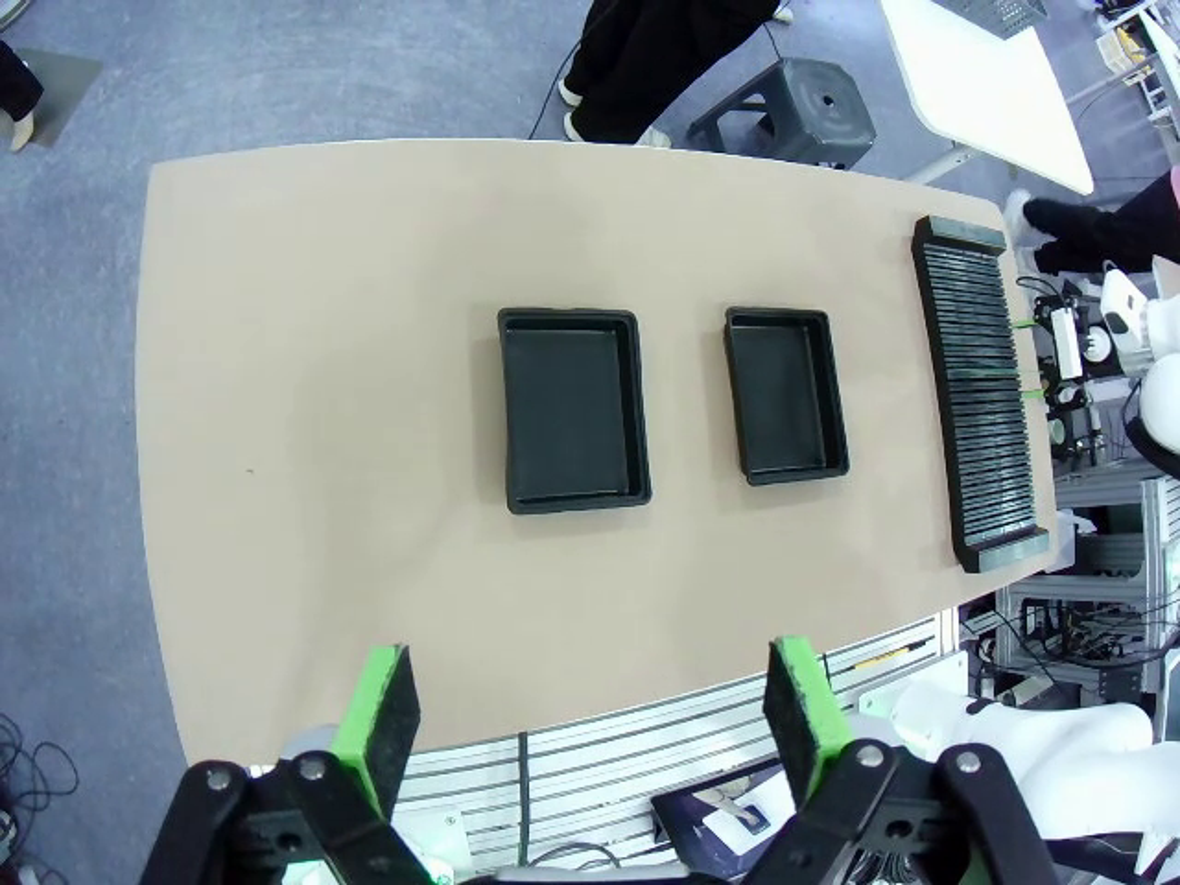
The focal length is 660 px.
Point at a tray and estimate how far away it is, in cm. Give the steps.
Position in the image: (572, 360)
Endpoints: (569, 311), (579, 509)
Size in the image = √((579 − 569)² + (509 − 311)²) = 198 px
Physical size ≈ 18.9 cm
Depth = focal length × physical size / size in the image = 660 × 18.9 / 198 = 63.0 cm
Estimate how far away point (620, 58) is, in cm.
124.8
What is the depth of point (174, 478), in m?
0.520
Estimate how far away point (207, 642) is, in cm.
51.8
